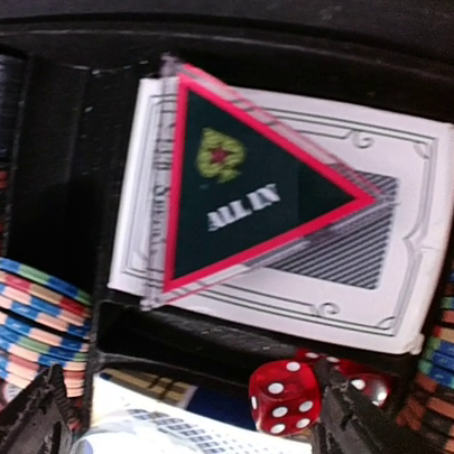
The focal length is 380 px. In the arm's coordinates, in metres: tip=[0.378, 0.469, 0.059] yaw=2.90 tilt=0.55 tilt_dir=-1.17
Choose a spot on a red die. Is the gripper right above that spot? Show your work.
Red die: pixel (284, 392)
Going straight down, the gripper lands at: (220, 345)
Error right in the image ≈ 0.024 m
Error up in the image ≈ 0.001 m
Image right, in the arm's axes = (cos(yaw), sin(yaw)) = (cos(2.90), sin(2.90)) = (-0.971, 0.239)
Image up, in the arm's axes = (-sin(yaw), cos(yaw)) = (-0.239, -0.971)
Move = error right * image right + error up * image up = 0.024 * (-0.971, 0.239) + 0.001 * (-0.239, -0.971) = (-0.024, 0.005) m
Goal = tip + move = (0.378, 0.469) + (-0.024, 0.005) = (0.354, 0.474) m
Length of the move = sqrt((-0.024)^2 + 0.005^2) = 0.025 m
Lined up (within 0.02 m)? 0.025 >= 0.02, so no
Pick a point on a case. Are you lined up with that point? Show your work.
Case: pixel (406, 17)
Going straight down, the gripper lands at: (220, 345)
Error right in the image ≈ 0.056 m
Error up in the image ≈ 0.093 m
Image right, in the arm's axes = (cos(yaw), sin(yaw)) = (cos(2.90), sin(2.90)) = (-0.971, 0.239)
Image up, in the arm's axes = (-sin(yaw), cos(yaw)) = (-0.239, -0.971)
Move = error right * image right + error up * image up = 0.056 * (-0.971, 0.239) + 0.093 * (-0.239, -0.971) = (-0.077, -0.077) m
Goal = tip + move = (0.378, 0.469) + (-0.077, -0.077) = (0.301, 0.392) m
Length of the move = sqrt((-0.077)^2 + (-0.077)^2) = 0.109 m
Lined up (within 0.02 m)? 0.109 >= 0.02, so no
